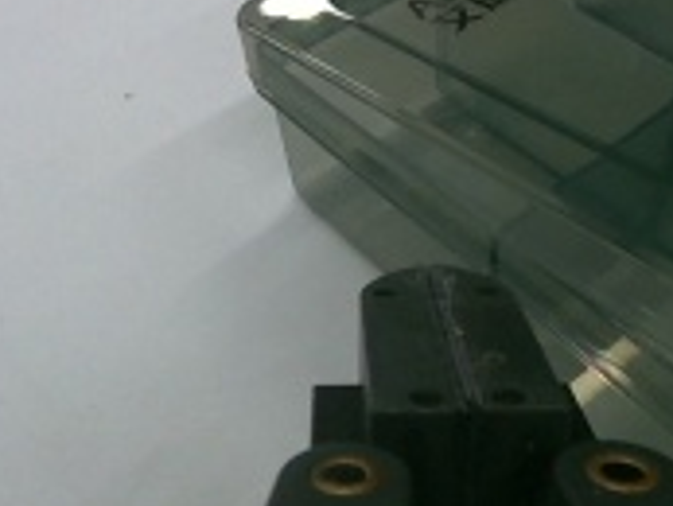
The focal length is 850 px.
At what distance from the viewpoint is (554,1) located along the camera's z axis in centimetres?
21.9

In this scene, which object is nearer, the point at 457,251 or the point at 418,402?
the point at 418,402

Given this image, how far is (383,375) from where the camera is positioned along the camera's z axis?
0.085 m

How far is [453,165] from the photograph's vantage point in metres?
0.133

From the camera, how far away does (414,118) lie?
0.139 metres

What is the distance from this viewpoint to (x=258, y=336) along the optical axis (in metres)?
0.167

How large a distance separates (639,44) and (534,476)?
0.535 feet

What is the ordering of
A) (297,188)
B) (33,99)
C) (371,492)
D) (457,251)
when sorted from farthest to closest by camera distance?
1. (33,99)
2. (297,188)
3. (457,251)
4. (371,492)

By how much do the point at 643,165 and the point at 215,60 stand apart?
0.389 feet

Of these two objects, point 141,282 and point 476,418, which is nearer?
point 476,418

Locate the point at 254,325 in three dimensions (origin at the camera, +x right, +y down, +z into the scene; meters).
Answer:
(-0.016, 0.015, 0.169)

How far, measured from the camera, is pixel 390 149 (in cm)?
14.1

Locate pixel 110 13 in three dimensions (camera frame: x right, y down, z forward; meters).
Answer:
(-0.063, -0.067, 0.242)

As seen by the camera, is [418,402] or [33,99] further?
[33,99]

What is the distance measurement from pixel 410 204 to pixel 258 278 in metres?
0.043

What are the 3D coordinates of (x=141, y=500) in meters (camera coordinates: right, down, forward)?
(-0.034, 0.043, 0.147)

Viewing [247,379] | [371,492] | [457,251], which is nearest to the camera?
[371,492]

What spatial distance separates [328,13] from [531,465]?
4.57 inches

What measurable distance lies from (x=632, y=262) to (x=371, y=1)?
0.286 ft

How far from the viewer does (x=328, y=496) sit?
6.8 centimetres

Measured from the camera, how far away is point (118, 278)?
0.590ft

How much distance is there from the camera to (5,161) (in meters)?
0.206
